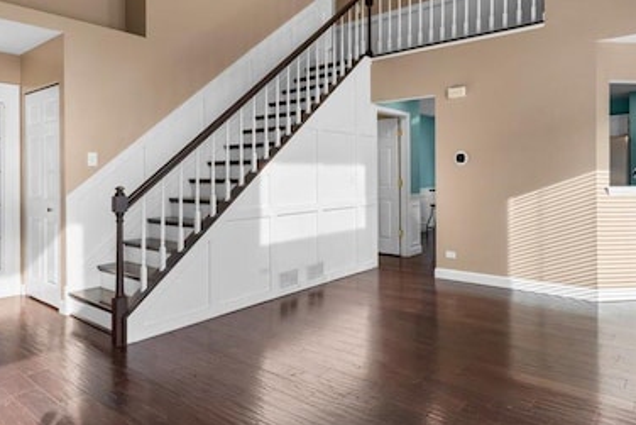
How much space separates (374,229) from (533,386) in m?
3.57

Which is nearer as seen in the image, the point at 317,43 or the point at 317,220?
the point at 317,220

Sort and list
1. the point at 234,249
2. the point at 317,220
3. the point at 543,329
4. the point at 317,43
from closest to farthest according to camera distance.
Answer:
the point at 543,329 → the point at 234,249 → the point at 317,220 → the point at 317,43

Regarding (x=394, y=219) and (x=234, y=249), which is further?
(x=394, y=219)

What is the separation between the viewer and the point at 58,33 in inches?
168

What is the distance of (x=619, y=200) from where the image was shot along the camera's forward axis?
14.4 ft

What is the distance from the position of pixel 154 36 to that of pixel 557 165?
453 cm

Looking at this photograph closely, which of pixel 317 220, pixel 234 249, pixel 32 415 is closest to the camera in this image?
pixel 32 415

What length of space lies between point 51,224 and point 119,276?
58.8 inches

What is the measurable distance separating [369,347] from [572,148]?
2920 millimetres

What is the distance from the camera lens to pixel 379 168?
708 cm

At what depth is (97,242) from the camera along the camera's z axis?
15.4 ft

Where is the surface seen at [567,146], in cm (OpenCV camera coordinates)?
(258, -69, 447)

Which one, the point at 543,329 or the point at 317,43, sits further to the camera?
the point at 317,43

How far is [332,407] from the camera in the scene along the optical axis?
268cm

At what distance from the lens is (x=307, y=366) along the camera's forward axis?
3.23 meters

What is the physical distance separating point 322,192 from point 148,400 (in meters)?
3.05

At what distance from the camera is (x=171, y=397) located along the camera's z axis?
289 centimetres

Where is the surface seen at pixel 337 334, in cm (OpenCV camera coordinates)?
(18, 98, 383)

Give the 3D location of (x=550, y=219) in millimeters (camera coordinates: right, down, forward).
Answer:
(2464, 57, 4662)

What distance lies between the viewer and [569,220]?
4.54 m

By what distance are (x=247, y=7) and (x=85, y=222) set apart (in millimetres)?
3367

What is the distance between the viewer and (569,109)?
14.5 feet
